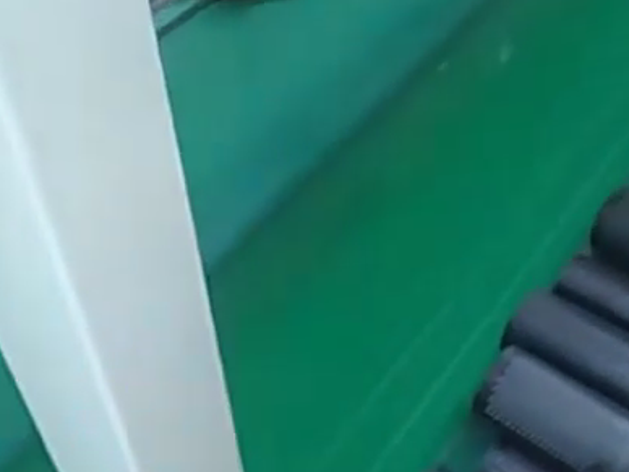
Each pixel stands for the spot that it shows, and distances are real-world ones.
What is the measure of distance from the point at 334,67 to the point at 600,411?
538 mm

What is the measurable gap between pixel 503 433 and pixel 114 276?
46.5cm

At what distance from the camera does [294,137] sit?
944 millimetres

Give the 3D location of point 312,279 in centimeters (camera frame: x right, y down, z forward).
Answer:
(-0.2, 3.2, 72.7)

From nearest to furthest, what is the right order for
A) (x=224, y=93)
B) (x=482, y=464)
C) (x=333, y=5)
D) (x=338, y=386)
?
(x=482, y=464), (x=338, y=386), (x=224, y=93), (x=333, y=5)

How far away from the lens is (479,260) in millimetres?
776

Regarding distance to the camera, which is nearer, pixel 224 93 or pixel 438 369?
pixel 438 369

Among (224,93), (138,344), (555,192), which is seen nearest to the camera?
(138,344)

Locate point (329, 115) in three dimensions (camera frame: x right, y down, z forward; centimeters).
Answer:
(1.6, -11.6, 96.7)

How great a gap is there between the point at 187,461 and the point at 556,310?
430 millimetres

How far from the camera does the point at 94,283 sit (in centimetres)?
20.7

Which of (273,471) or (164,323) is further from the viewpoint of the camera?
(273,471)

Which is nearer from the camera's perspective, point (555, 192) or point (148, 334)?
point (148, 334)

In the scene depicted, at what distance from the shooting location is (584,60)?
101.1 cm

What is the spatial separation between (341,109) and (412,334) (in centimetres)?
31.0

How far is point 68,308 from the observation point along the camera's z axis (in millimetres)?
207

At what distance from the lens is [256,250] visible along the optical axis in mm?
719

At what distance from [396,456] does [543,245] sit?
0.225m

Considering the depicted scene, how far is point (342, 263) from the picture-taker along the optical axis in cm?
73.9

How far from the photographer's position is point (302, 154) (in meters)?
0.926

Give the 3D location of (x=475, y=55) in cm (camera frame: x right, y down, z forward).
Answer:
(16.9, -18.8, 103.0)

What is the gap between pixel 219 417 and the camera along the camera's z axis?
28.4 centimetres

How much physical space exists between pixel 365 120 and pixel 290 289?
0.289 m
